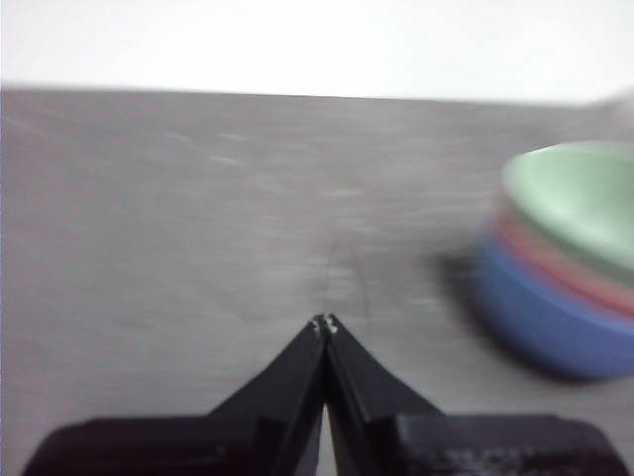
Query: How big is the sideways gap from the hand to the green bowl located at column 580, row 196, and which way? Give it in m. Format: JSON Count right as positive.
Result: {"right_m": 0.195}
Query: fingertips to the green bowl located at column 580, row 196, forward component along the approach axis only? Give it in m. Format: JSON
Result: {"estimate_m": 0.220}
